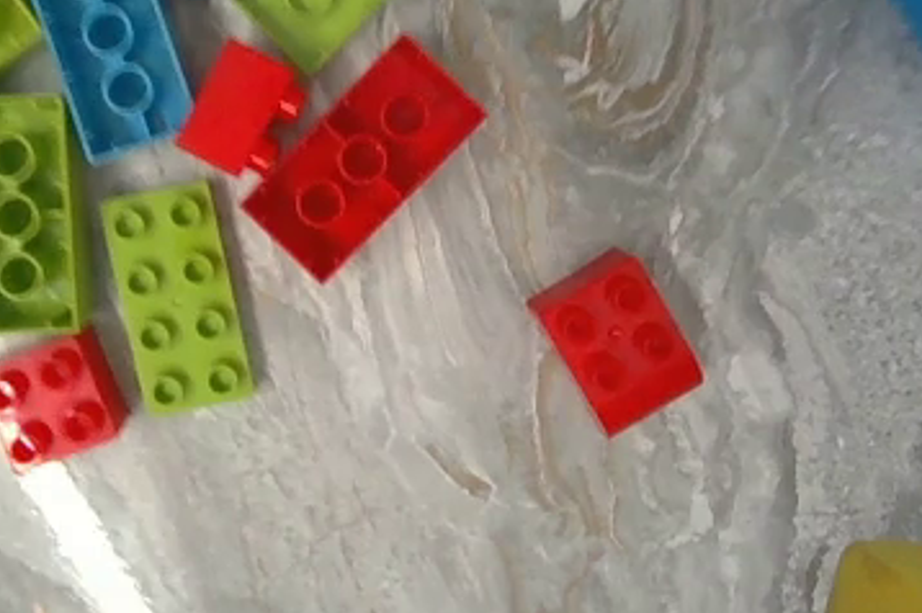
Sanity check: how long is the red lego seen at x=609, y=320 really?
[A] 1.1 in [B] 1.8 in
B
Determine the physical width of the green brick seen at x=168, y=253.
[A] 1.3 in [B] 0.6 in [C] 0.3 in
A
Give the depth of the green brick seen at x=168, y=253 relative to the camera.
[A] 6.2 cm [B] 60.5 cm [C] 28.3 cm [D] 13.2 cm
C
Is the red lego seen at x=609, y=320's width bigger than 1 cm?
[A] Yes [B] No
A
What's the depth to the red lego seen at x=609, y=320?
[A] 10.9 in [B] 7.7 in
A
